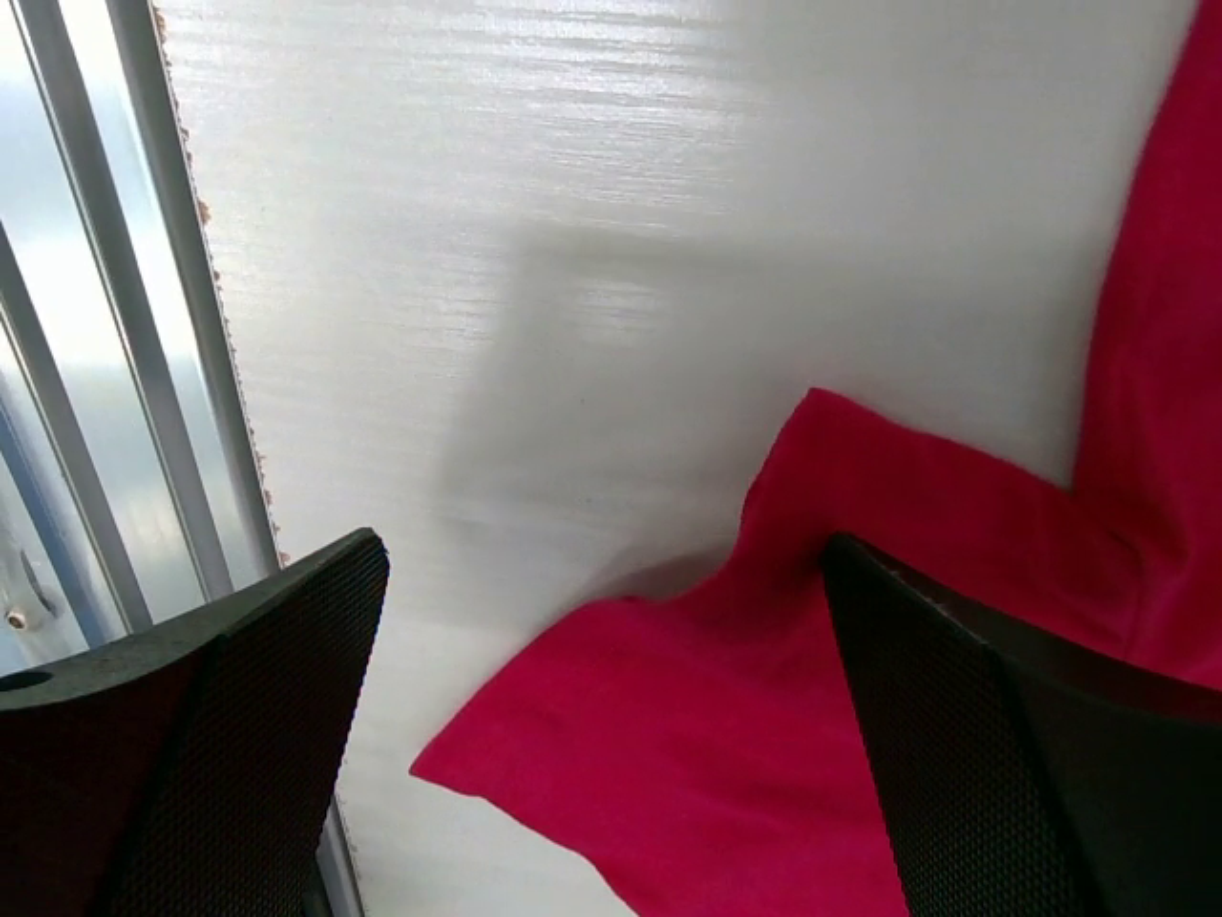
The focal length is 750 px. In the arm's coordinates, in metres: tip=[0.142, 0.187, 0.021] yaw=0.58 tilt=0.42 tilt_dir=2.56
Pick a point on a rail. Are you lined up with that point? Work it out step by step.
Rail: at (113, 306)
Spot straight below the gripper: (611, 512)
Offset right in the picture ≈ -0.108 m
Offset up in the picture ≈ 0.039 m
Picture right, in the arm's axes = (cos(yaw), sin(yaw)) = (cos(0.58), sin(0.58)) = (0.836, 0.548)
Picture up, in the arm's axes = (-sin(yaw), cos(yaw)) = (-0.548, 0.836)
Move = offset right · picture right + offset up · picture up = -0.108 · (0.836, 0.548) + 0.039 · (-0.548, 0.836) = (-0.112, -0.027) m
Target = tip + move = (0.142, 0.187) + (-0.112, -0.027) = (0.030, 0.160) m
Distance to move = √((-0.112)² + (-0.027)²) = 0.115 m
Lined up (within 0.02 m)? 0.115 ≥ 0.02, so no
